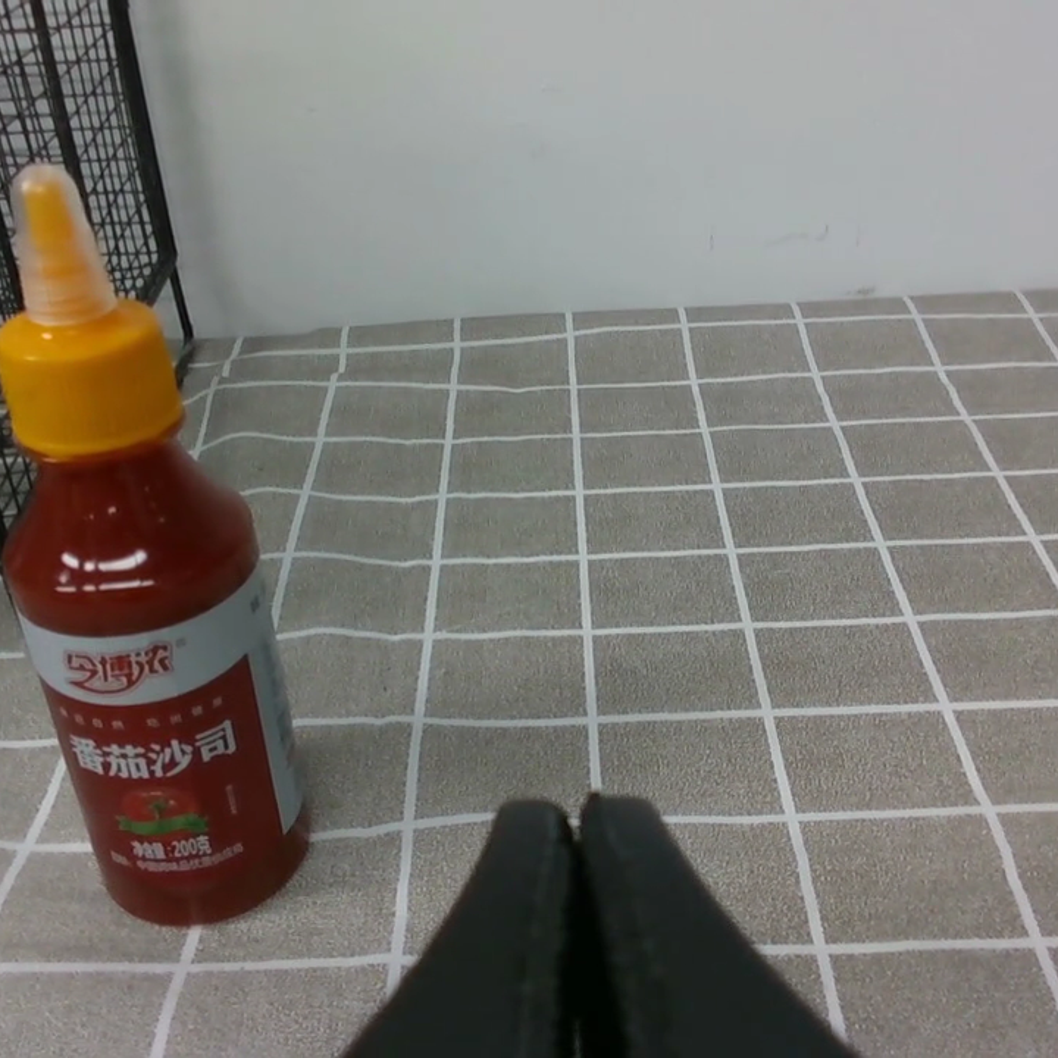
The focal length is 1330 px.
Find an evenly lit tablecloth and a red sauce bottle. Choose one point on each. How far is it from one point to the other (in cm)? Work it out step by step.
Evenly lit tablecloth: pixel (886, 588), depth ≈ 42.4 cm
Red sauce bottle: pixel (152, 648), depth ≈ 27.8 cm
Offset across the image ≈ 19.2 cm
Depth offset = 42.4 − 27.8 = 14.6 cm
Distance = √(offset across the image² + depth offset²) = √(19.2² + 14.6²) = 24.1 cm
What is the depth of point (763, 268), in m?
0.585
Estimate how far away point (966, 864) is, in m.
0.330
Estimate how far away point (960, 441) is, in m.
0.494
